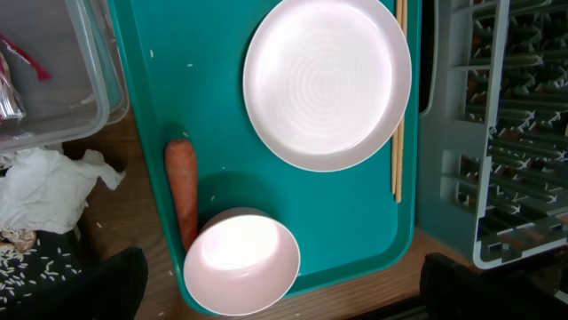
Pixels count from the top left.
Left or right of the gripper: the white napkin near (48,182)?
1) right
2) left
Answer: 2) left
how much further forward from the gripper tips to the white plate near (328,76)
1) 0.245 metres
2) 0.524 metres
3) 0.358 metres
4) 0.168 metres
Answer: 1) 0.245 metres
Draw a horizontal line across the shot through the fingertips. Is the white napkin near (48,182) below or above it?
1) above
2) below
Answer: 1) above
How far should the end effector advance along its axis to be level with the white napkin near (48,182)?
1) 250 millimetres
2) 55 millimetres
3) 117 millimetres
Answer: 3) 117 millimetres
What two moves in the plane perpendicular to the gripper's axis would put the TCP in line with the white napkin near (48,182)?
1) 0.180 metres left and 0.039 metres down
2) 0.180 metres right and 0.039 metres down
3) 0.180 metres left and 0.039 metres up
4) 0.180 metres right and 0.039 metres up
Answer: 1) 0.180 metres left and 0.039 metres down
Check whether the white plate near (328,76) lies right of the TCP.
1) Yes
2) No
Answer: 1) Yes
